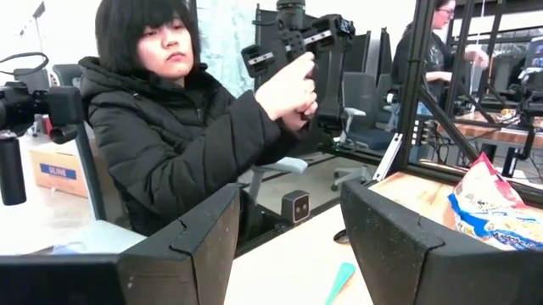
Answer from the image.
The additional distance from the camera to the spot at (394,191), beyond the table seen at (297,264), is 25.9 cm.
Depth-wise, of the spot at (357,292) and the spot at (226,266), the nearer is the spot at (226,266).
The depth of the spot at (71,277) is 3.4 cm.
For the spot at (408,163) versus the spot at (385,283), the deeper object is the spot at (408,163).
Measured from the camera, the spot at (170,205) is 47.3 cm away.
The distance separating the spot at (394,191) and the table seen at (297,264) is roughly 37.0 cm.
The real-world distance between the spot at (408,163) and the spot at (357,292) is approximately 54.0 cm.
